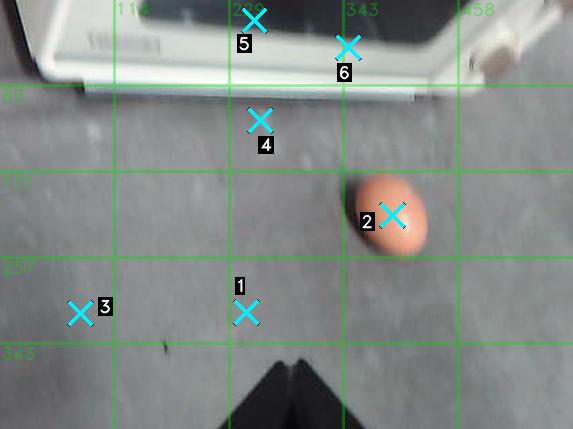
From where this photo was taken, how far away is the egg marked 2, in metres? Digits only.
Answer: 0.422
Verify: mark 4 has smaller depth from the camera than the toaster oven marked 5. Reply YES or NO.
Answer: NO
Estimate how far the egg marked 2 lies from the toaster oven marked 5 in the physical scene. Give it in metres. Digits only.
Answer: 0.156
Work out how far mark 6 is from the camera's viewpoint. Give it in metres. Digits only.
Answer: 0.427
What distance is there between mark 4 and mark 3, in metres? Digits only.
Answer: 0.194
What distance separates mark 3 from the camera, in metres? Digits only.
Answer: 0.312
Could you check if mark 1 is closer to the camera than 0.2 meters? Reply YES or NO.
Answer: NO
